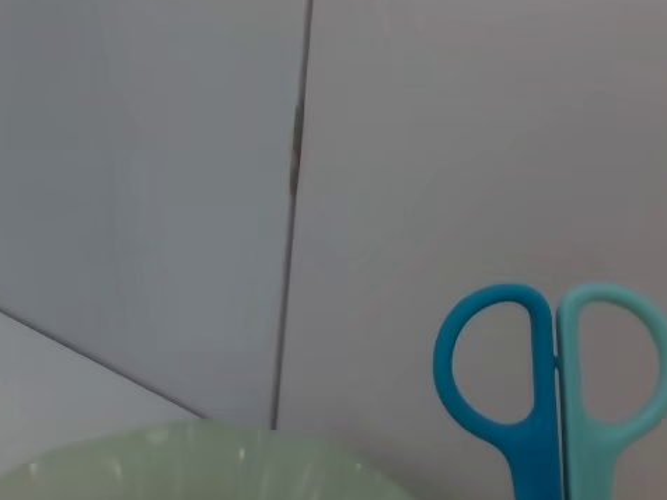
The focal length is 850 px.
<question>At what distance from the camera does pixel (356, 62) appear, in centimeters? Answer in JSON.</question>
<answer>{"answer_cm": 40.7}</answer>
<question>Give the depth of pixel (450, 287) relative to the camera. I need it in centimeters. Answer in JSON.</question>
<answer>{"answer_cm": 40.5}</answer>
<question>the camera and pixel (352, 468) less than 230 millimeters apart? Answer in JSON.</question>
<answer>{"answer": false}</answer>
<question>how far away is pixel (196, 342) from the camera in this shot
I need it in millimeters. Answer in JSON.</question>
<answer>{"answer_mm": 526}</answer>
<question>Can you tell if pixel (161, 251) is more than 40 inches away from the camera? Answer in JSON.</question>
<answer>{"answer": false}</answer>
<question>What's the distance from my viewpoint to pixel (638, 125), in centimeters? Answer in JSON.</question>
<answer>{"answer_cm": 33.4}</answer>
